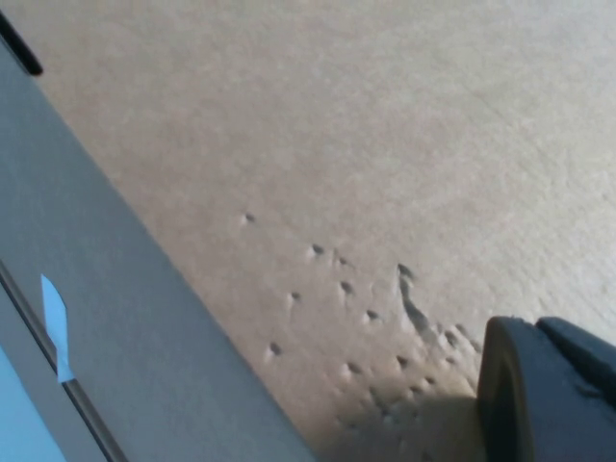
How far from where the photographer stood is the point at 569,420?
0.079 m

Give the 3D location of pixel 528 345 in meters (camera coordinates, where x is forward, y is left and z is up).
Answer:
(0.101, -0.038, -0.019)

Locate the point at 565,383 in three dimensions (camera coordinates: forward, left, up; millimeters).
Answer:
(89, -39, -22)

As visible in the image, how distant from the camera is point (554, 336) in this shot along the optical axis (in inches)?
4.19

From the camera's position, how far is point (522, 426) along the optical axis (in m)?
0.081

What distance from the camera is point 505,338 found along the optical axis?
10.6 cm

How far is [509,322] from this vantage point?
11.4cm

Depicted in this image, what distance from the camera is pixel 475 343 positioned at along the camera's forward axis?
0.123 meters

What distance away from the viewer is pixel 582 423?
0.078m

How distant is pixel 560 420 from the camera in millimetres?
79

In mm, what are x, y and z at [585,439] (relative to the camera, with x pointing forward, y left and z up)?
(74, -35, -26)

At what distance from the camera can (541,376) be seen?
9.1 centimetres
